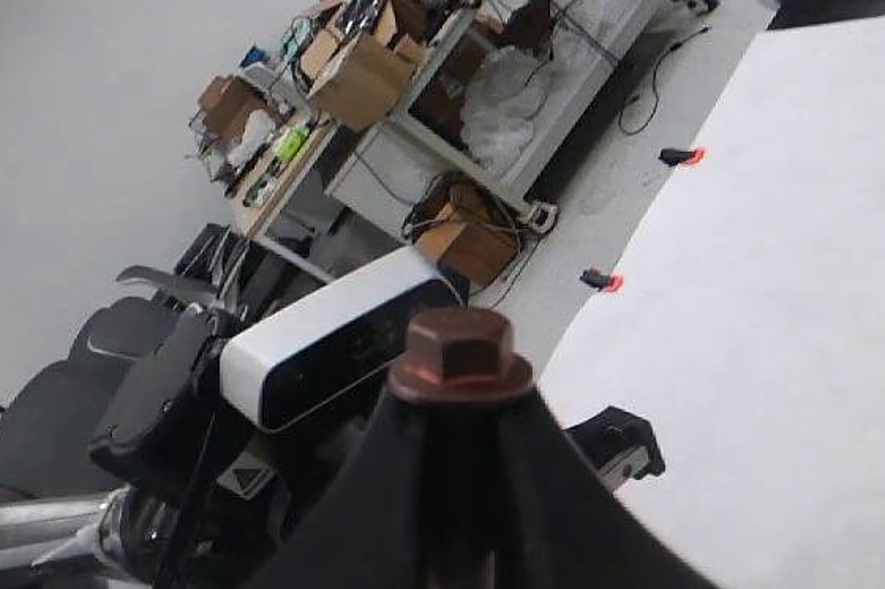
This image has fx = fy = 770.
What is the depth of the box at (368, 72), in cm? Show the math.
True size ≈ 27.3 cm
Endpoints: (338, 117), (385, 48)
Apparent size = √((385 − 338)² + (117 − 48)²) = 83 px
Depth = focal length × true size / apparent size = 770 × 27.3 / 83 = 253.3 cm
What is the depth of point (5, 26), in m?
3.807
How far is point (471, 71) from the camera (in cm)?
309.3
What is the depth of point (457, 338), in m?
0.100
